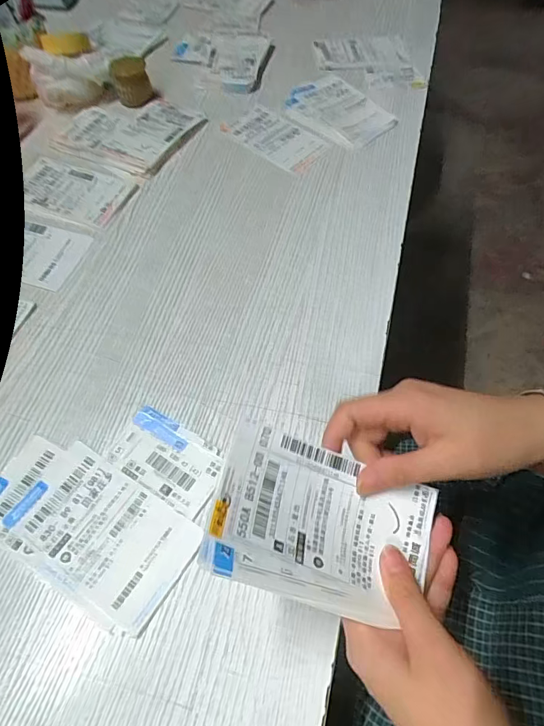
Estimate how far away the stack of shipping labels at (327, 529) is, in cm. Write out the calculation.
Edge pixels: (216, 490), (428, 562)
Actual size ≈ 12.5 cm
Size in pixels = √((428 - 216)² + (562 - 490)²) = 224 px
Focal length ≈ 440 px
Depth = focal length × actual size / size in pixels = 440 × 12.5 / 224 = 24.6 cm
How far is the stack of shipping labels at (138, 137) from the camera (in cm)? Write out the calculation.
Edge pixels: (53, 145), (204, 119)
Actual size ≈ 19.2 cm
Size in pixels = √((204 - 53)² + (145 - 119)²) = 153 px
Depth = focal length × actual size / size in pixels = 440 × 19.2 / 153 = 55.2 cm
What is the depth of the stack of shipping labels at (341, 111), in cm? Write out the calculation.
Edge pixels: (299, 84), (374, 140)
Actual size ≈ 12.2 cm
Size in pixels = √((374 - 299)² + (140 - 84)²) = 94 px
Depth = focal length × actual size / size in pixels = 440 × 12.2 / 94 = 57.1 cm
